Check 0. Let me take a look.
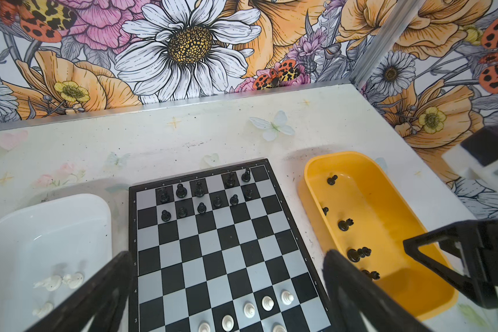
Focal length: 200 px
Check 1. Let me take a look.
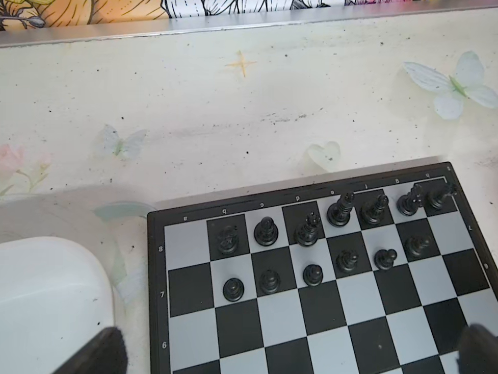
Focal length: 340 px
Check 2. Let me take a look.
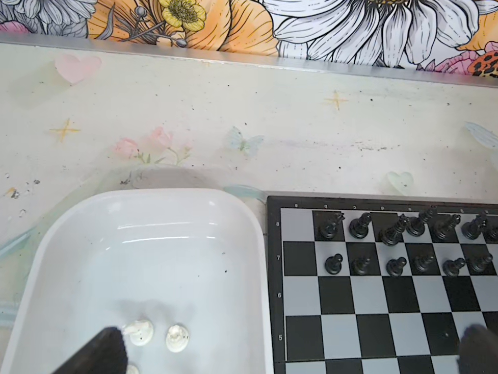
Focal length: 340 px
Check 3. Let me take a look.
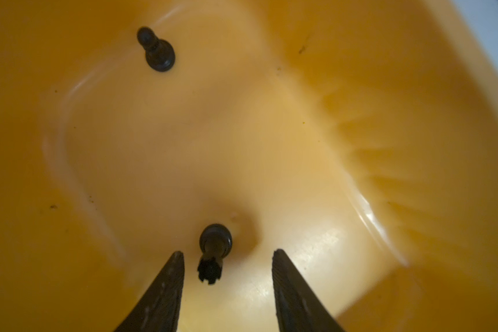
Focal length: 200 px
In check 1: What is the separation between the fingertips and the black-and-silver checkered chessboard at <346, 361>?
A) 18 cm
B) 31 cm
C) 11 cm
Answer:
A) 18 cm
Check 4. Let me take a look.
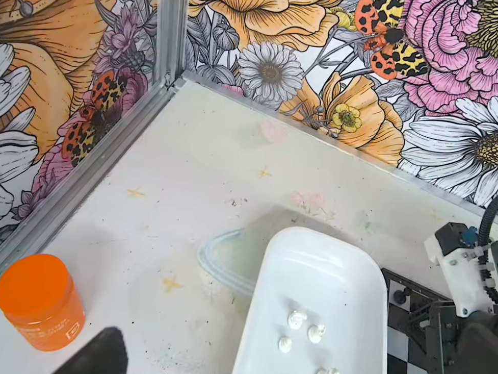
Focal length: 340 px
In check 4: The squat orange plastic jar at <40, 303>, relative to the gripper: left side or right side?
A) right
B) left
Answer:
B) left
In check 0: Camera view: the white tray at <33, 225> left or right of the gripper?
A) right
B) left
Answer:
B) left
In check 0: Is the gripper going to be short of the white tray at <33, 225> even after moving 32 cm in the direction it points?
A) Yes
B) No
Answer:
B) No
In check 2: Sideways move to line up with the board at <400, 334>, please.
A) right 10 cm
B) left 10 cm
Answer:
A) right 10 cm
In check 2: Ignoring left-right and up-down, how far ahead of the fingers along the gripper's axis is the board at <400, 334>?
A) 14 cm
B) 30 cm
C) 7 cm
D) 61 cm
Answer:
A) 14 cm
